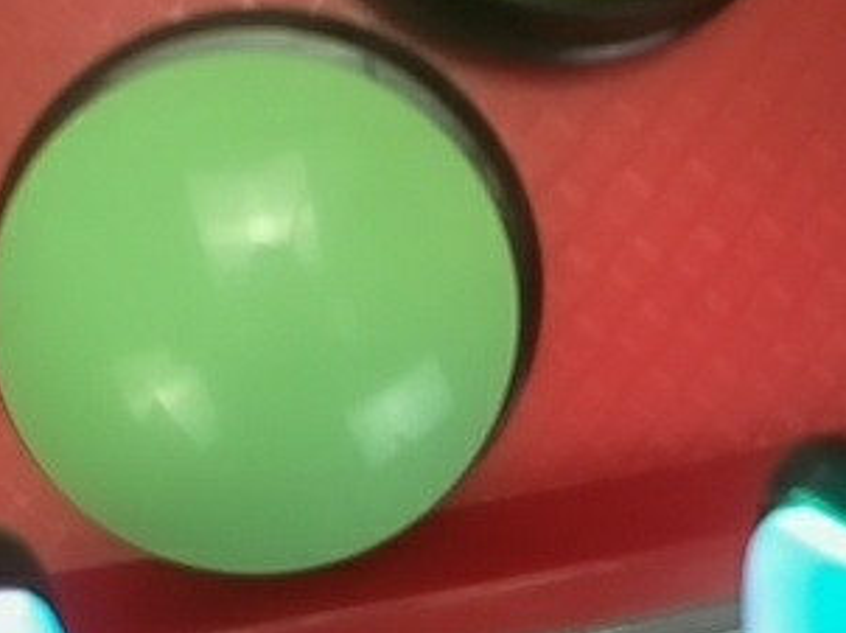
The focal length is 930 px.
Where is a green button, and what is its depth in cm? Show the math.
Position in the image: (256, 323)
Edges: (261, 12), (261, 575)
Apparent span = 575 - 12 = 563 px
Real span ~ 7.9 cm
Distance = focal length * real span / apparent span = 930 * 7.9 / 563 = 13.0 cm
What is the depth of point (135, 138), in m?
0.120
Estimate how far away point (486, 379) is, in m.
0.126
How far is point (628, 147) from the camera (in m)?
0.160
